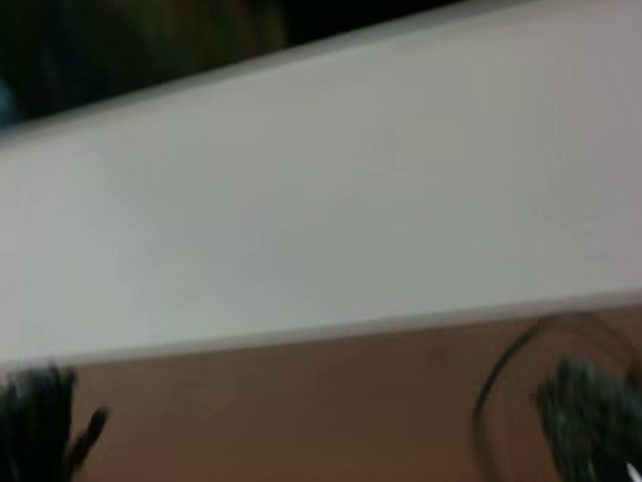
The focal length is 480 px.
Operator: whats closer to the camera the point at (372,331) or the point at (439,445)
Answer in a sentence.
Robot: In the comparison between the point at (372,331) and the point at (439,445), the closer to the camera is the point at (439,445).
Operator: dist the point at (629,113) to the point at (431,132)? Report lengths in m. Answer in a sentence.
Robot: Taking depth into account, the point at (629,113) and the point at (431,132) are 0.217 metres apart.
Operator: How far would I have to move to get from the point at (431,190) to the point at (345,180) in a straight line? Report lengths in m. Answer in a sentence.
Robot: The estimated distance from the point at (345,180) to the point at (431,190) is 0.108 metres.
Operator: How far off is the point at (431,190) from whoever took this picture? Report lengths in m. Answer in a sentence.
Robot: The point at (431,190) is at a depth of 0.606 metres.
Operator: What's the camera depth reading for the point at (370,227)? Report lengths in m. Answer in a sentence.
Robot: The distance between the lens and the point at (370,227) is 0.631 metres.
